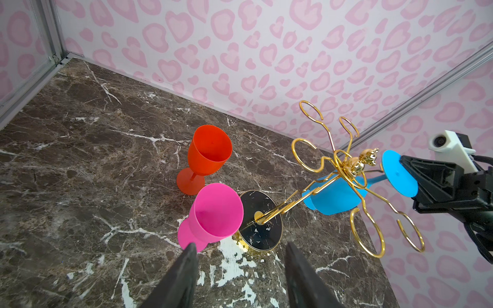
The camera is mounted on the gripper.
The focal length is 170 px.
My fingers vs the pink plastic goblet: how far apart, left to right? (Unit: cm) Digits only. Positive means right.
-4.8
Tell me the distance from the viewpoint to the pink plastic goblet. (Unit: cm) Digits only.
35.0
